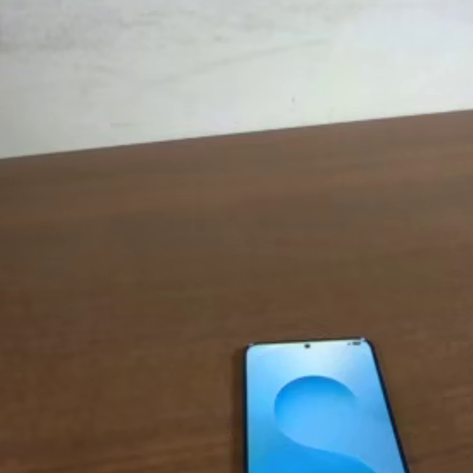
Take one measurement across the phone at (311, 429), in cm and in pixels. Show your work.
Physical span ≈ 7.4 cm
Edges: (245, 429), (394, 429)
Span in the image = 394 - 245 = 149 px
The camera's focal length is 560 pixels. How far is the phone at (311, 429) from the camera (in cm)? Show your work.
Depth = focal length · physical span / span in the image = 560 · 7.4 / 149 = 27.8 cm
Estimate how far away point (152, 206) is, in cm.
49.8
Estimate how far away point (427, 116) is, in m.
0.630
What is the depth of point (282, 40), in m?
0.576
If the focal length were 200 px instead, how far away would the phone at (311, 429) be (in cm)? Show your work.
Depth = focal length · physical span / span in the image = 200 · 7.4 / 149 = 9.9 cm
